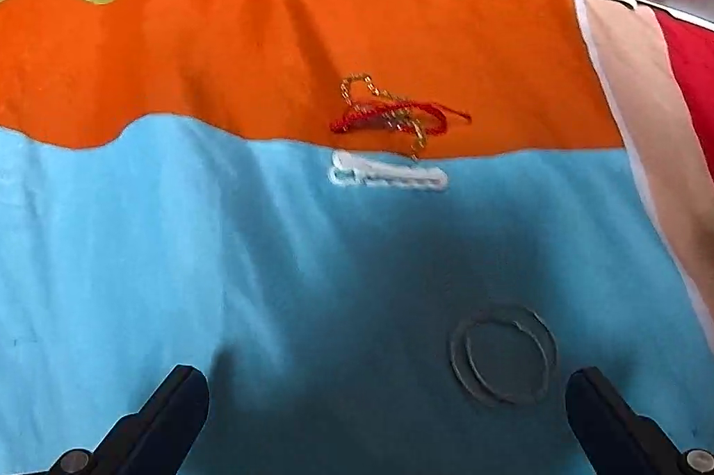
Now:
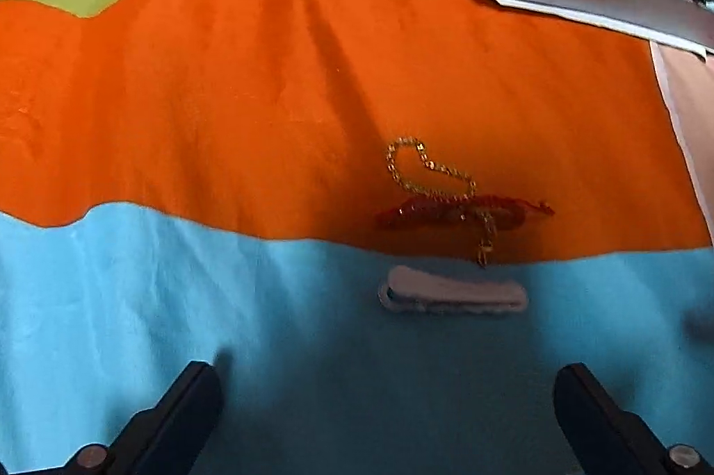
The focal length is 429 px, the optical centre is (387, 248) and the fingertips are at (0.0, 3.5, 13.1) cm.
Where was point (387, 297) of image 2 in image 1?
[334, 174]
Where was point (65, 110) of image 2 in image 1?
[93, 70]
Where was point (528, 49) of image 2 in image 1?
[460, 5]
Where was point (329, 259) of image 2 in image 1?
[294, 150]
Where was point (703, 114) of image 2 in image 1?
[622, 48]
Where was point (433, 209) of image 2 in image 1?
[375, 120]
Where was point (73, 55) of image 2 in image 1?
[94, 32]
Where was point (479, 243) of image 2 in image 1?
[411, 144]
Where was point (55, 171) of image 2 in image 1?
[91, 109]
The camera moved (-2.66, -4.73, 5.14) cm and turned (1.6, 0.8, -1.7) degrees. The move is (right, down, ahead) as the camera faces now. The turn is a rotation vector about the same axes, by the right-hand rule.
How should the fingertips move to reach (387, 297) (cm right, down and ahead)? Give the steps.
Same point in image 1: (334, 174)
Lens distortion: small
Without the rotation = (334, 174) rotated by (-1.6, -0.8, 1.7) degrees = (330, 185)
Shift in y = 185 − 297 = -112 px
Pixels from centre = 185 − 248 = -63 px
Depth = (focal length × move down − pixels from centre × move ahead) / shift = (429 × (-4.73) − (-63) × 5.14) / (-112) = (-2029.17 − (-323.82)) / (-112) = -1705.35 / (-112) = 15.2 cm
Right of the camera = (x − centre x) × depth / focal length = (387 − 387) × 15.2 / 429 = 0.0 cm
Down from the camera = (y − centre y) × depth / focal length = (297 − 248) × 15.2 / 429 = 1.7 cm
Offset = (right, down, depth) − fingertips = (0.0, 1.7, 15.2) − (0.0, 3.5, 13.1) = (0.0, -1.8, 2.1) cm
Between the fingers? no
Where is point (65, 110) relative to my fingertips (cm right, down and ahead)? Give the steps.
Same point in image 1: (93, 70)
Lens distortion: too large to triangulate
Depth ≈ 17.2 cm
Right of the camera ≈ -17.3 cm
Down from the camera ≈ -7.4 cm
Offset = (right, down, depth) − fingertips = (-17.3, -7.4, 17.2) − (0.0, 3.5, 13.1) = (-17.3, -10.9, 4.1) cm
Between the fingers? no
